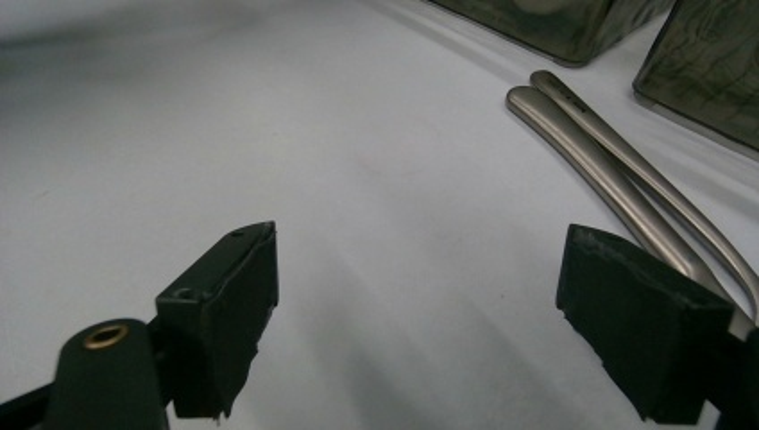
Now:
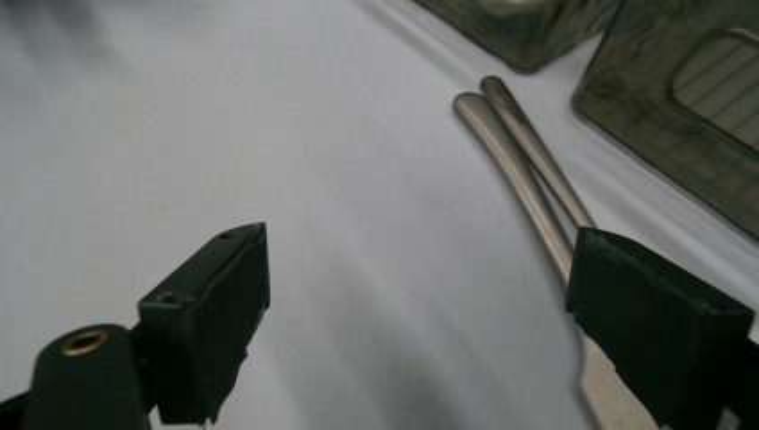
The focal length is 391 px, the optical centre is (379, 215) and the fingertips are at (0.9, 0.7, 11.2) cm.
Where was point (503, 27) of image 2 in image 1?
[547, 23]
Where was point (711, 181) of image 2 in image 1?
out of view
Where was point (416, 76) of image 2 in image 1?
[460, 76]
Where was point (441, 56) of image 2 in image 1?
[483, 57]
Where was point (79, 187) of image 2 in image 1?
[112, 203]
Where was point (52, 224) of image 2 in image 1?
[83, 242]
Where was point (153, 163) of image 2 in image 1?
[190, 176]
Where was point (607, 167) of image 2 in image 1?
[688, 150]
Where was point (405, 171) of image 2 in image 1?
[465, 167]
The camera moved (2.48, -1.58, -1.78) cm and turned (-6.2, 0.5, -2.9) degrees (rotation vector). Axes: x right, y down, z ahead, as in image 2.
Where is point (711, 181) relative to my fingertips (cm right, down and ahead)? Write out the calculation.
Match in image 1: out of view, so can't triangulate
Depth by eye ≈ 15.5 cm
Right of the camera = (x - centre x) * depth / focal length = (711 - 379) * 15.5 / 391 = 13.2 cm
Down from the camera = (y - centre y) * depth / focal length = (181 - 215) * 15.5 / 391 = -1.3 cm
Offset = (right, down, depth) - fingertips = (13.2, -1.3, 15.5) - (0.9, 0.7, 11.2) = (12.3, -2.0, 4.3) cm
Would closing now pinch that exact spot? no
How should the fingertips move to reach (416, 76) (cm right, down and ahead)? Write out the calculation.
Match in image 1: (460, 76)
Lens distortion: small
Corrected for the turn = (460, 76) rotated by (6.2, -0.5, 2.9) degrees = (468, 31)
Disparity in x = 468 - 416 = 52 px
Pixels from centre = 468 - 379 = 89 px
Depth = (focal length * move right - pixels from centre * move ahead) / disparity = (391 * 2.48 - 89 * (-1.78)) / 52 = (969.68 - (-158.42)) / 52 = 1128.1 / 52 = 21.7 cm
Right of the camera = (x - centre x) * depth / focal length = (416 - 379) * 21.7 / 391 = 2.1 cm
Down from the camera = (y - centre y) * depth / focal length = (76 - 215) * 21.7 / 391 = -7.7 cm
Offset = (right, down, depth) - fingertips = (2.1, -7.7, 21.7) - (0.9, 0.7, 11.2) = (1.2, -8.4, 10.5) cm
Would closing now pinch that exact spot? no
